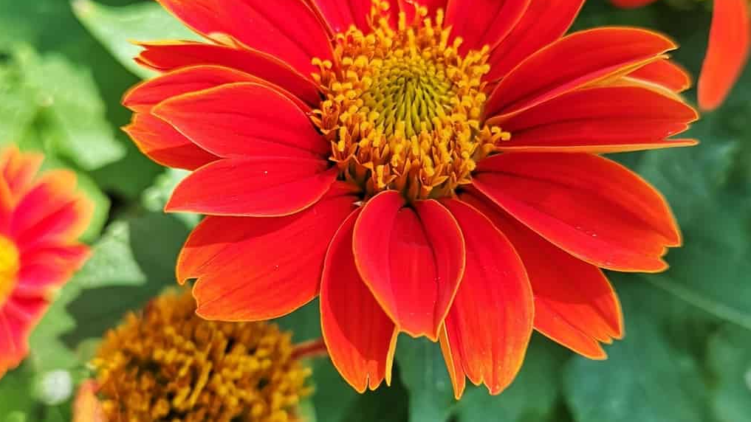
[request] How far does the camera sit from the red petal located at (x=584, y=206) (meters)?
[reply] 0.136
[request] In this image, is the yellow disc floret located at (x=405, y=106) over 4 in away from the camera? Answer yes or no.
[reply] Yes
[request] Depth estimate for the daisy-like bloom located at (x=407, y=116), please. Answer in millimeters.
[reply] 148
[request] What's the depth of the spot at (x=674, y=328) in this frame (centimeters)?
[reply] 17.9
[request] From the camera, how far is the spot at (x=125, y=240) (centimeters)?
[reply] 16.7
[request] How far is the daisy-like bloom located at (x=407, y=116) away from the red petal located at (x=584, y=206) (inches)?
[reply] 1.0
